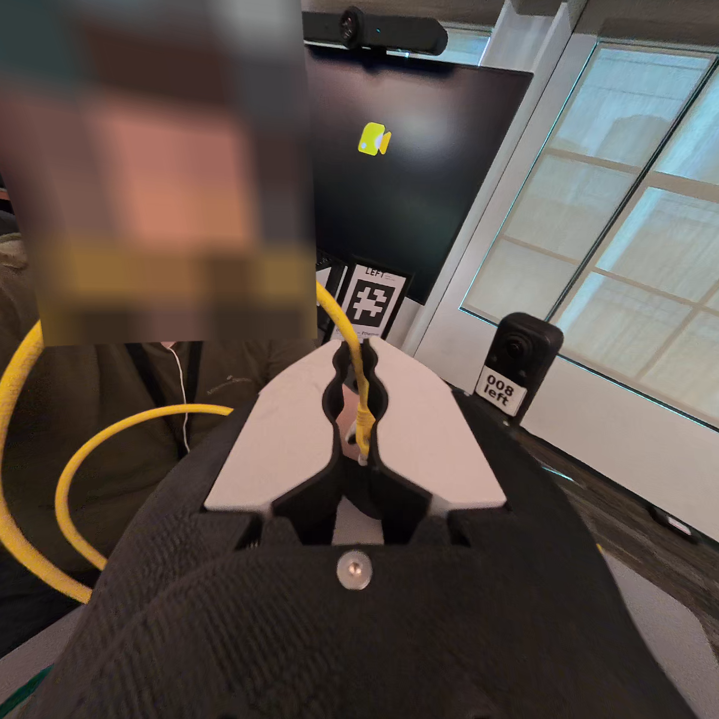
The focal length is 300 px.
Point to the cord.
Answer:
(360, 373)

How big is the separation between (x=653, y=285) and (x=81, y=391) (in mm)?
3159

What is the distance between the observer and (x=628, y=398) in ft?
7.67

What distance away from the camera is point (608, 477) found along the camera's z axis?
246.9 centimetres

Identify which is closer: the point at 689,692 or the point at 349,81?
the point at 689,692

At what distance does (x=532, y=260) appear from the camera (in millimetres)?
2574

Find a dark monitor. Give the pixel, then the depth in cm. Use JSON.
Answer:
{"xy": [420, 175], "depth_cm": 142.2}

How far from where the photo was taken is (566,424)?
8.427 feet

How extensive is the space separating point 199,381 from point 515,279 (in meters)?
2.82

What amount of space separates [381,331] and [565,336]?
219.9 centimetres

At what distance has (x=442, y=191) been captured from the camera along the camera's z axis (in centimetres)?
138.6

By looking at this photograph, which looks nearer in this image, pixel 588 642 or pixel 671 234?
pixel 588 642

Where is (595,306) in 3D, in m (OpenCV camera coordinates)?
(1.884, -0.425, 2.403)

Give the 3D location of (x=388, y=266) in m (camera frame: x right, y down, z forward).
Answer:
(0.090, -0.293, 0.951)

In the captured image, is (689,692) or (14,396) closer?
(14,396)

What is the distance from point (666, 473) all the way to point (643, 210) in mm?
1961

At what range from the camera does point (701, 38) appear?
1.87 metres

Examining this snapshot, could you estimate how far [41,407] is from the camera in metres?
0.33

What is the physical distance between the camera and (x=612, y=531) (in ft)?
6.38
